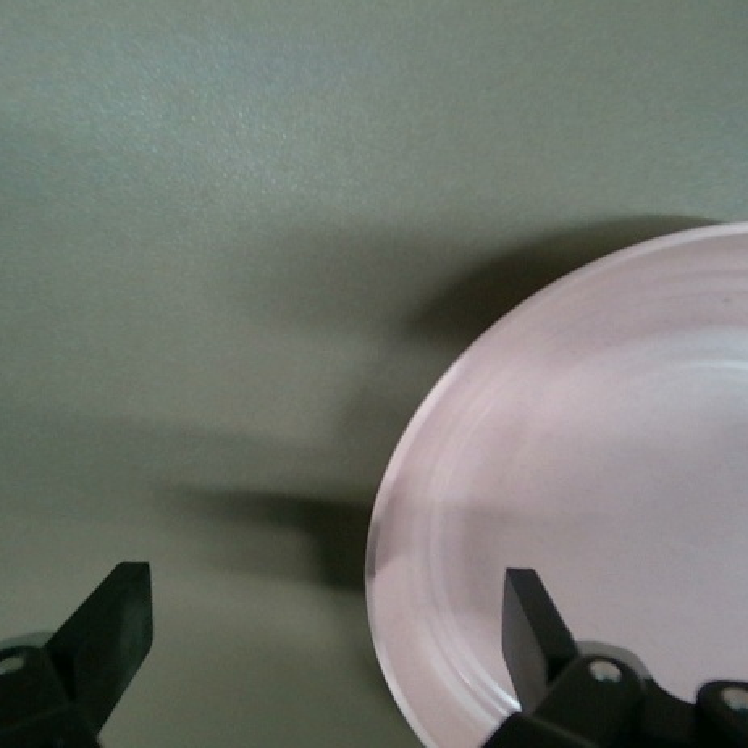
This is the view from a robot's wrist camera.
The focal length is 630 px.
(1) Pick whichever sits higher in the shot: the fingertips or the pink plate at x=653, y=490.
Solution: The pink plate at x=653, y=490.
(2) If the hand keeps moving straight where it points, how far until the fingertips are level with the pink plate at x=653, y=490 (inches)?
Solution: 1.2 inches.
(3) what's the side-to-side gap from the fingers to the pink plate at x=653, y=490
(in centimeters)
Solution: 9.9 centimeters to the right.
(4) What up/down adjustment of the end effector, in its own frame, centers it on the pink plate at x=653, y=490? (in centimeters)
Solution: 2.1 centimeters up.
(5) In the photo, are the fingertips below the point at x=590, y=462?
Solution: Yes.
